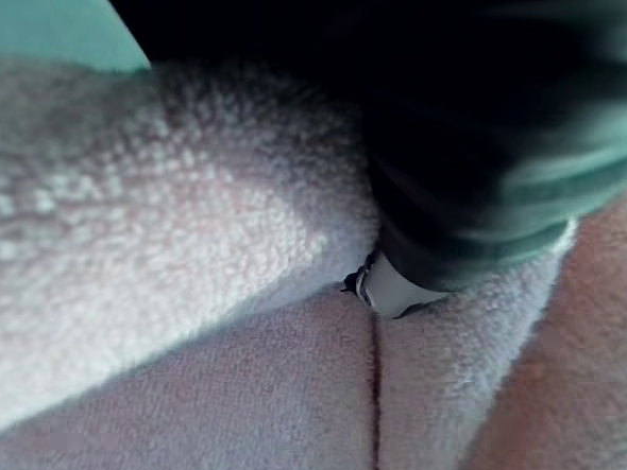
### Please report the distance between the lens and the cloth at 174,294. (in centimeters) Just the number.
7.5

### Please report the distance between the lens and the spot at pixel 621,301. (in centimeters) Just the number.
7.6

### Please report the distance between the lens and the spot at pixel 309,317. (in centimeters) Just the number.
10.1

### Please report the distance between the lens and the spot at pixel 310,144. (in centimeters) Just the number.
7.3

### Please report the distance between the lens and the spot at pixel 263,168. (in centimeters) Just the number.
7.2

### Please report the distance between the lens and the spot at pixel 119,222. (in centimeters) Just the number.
6.4

